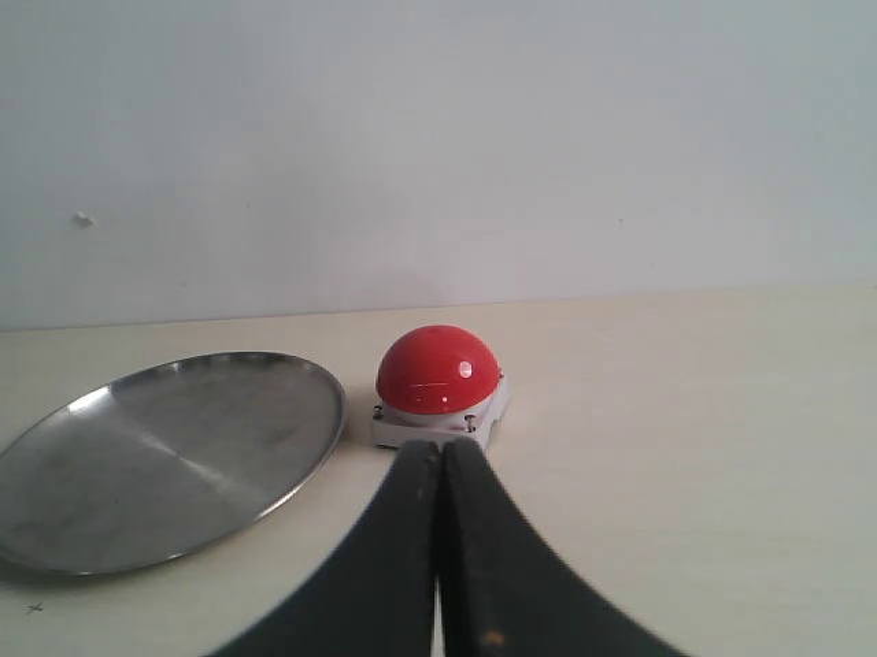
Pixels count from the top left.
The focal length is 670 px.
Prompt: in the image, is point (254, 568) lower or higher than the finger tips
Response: Lower

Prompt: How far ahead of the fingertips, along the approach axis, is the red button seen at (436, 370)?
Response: Approx. 12.5 in

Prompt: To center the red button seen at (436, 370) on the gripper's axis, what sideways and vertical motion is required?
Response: 0.1 in to the right; 5.3 in down

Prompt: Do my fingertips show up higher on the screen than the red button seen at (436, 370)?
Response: No

